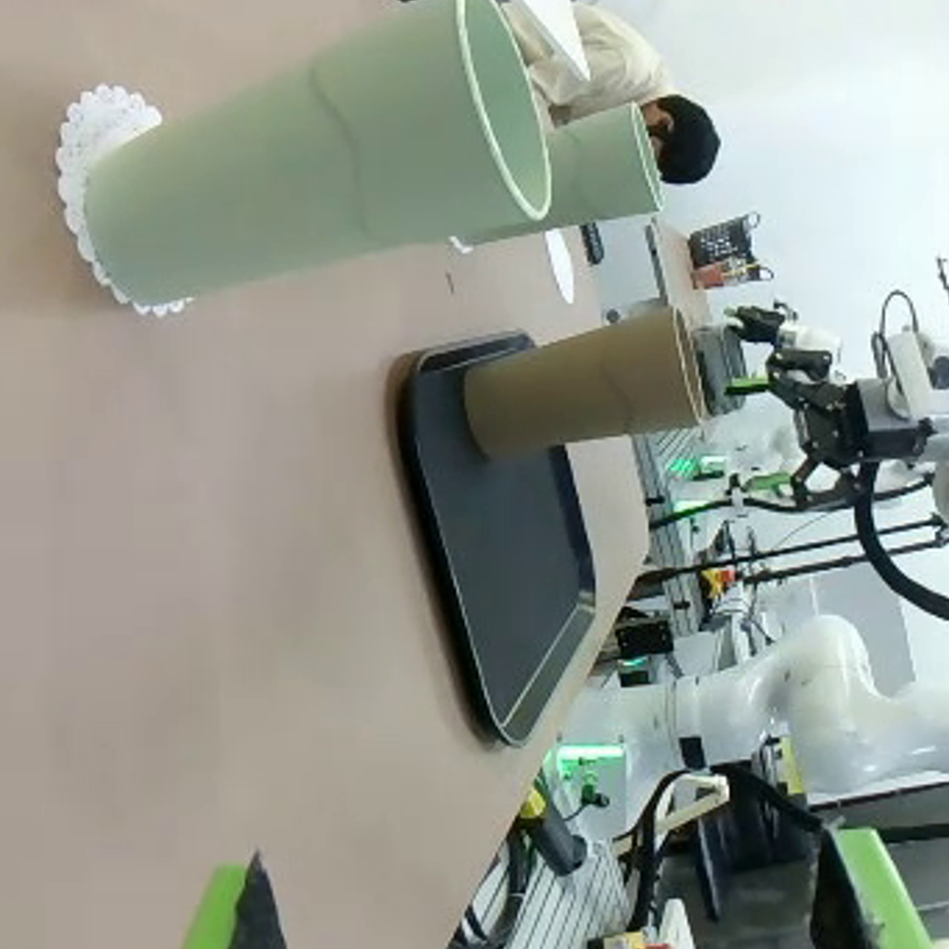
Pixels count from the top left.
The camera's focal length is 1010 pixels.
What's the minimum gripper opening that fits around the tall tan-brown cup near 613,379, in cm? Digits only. 6.9
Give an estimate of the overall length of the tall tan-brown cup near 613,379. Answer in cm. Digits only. 15.9
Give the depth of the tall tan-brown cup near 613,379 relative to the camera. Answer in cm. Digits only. 64.7
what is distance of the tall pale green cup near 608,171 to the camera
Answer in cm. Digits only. 70.2
